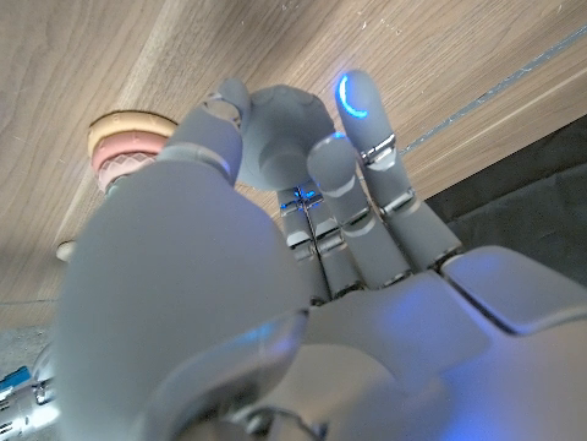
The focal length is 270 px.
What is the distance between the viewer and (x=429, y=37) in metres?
0.257

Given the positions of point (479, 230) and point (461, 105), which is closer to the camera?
point (461, 105)

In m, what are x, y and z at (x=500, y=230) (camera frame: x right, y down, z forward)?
(0.430, 0.020, 0.526)

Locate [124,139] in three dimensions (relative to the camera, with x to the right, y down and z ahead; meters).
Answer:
(-0.148, -0.066, 0.257)

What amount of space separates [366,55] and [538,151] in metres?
0.467

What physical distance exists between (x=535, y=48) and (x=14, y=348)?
3.978ft

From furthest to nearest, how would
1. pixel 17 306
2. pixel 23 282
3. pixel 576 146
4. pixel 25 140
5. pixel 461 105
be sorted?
1. pixel 17 306
2. pixel 23 282
3. pixel 576 146
4. pixel 461 105
5. pixel 25 140

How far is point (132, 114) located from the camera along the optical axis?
0.264 metres

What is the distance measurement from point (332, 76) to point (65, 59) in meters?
0.215

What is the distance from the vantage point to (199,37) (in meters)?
0.221

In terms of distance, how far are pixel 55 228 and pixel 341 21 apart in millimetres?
437

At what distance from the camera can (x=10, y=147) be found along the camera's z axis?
27.6 centimetres

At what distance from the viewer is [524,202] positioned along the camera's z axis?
1.638 feet

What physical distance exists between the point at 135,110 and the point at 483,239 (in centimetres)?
63.5

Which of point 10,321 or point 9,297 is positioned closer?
point 9,297

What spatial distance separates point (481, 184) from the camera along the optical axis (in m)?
0.559

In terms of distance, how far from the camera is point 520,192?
505mm

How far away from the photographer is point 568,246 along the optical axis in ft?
1.460

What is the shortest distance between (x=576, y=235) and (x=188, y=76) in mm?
638

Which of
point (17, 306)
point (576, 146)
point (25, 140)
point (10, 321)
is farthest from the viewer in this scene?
point (10, 321)

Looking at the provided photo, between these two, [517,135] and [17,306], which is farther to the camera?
[17,306]

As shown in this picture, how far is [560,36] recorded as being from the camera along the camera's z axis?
28.6 cm

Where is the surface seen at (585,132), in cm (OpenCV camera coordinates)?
(52.4, -14.4, 44.6)
